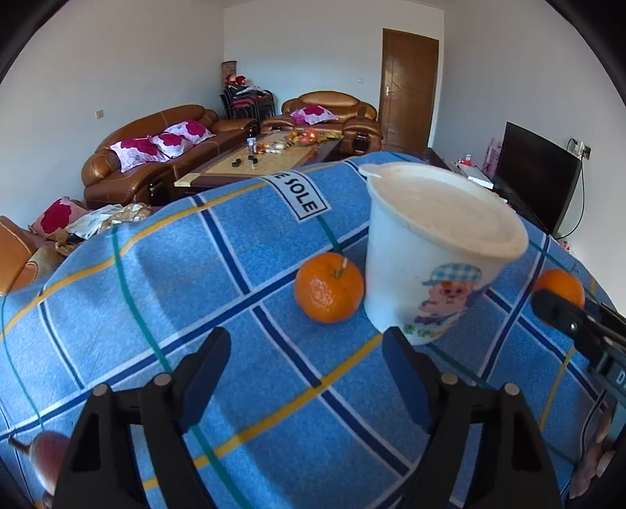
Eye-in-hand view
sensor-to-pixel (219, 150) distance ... 2172 mm
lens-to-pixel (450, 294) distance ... 103 mm
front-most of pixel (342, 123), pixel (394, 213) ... Pixel (394, 213)
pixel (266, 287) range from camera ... 172 mm
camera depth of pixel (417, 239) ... 94 mm
